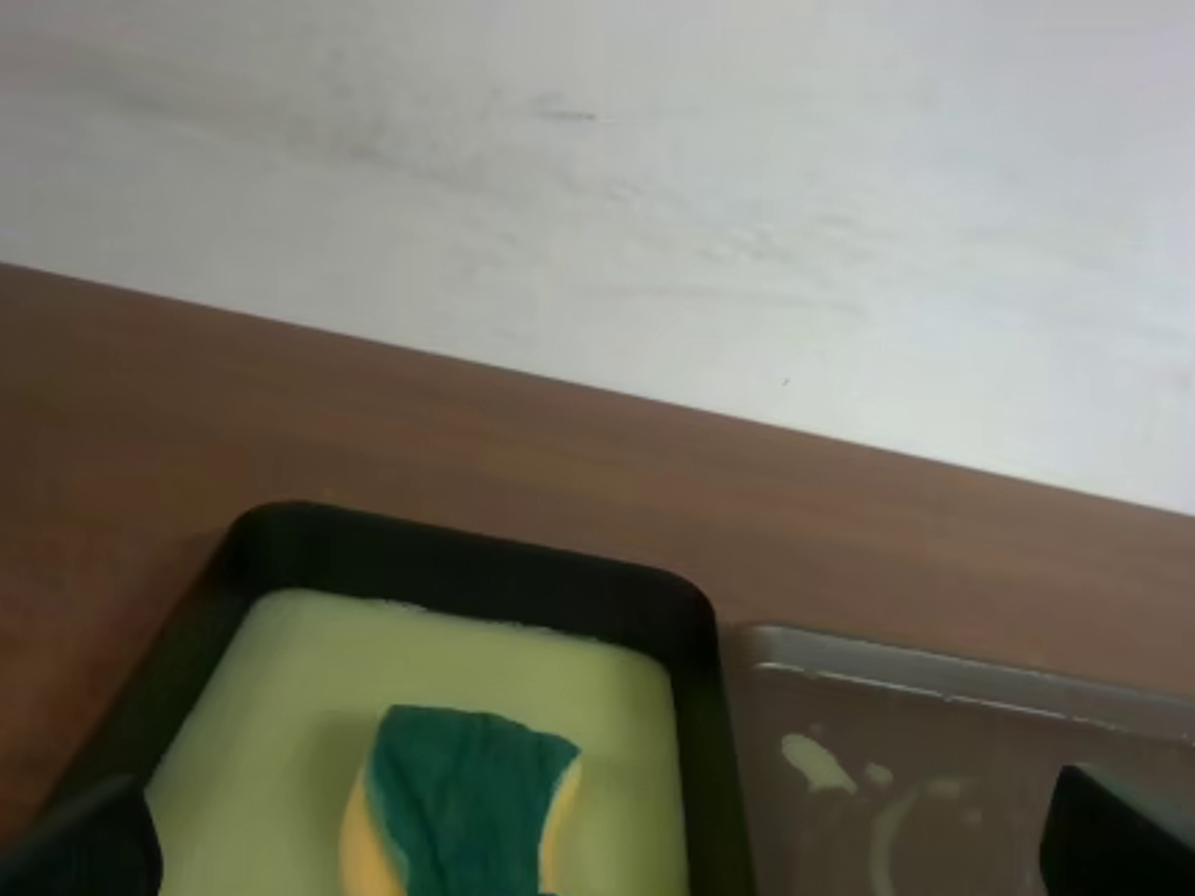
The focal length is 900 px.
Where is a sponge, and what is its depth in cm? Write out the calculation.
Position in the image: (467, 789)
Opposite edges: (342, 853), (553, 853)
Size in the image = 553 - 342 = 211 px
True size ≈ 6.1 cm
Distance from the camera = focal length * true size / size in the image = 900 * 6.1 / 211 = 26.0 cm
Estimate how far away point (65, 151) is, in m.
0.565
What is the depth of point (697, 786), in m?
0.317
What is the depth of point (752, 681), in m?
0.391
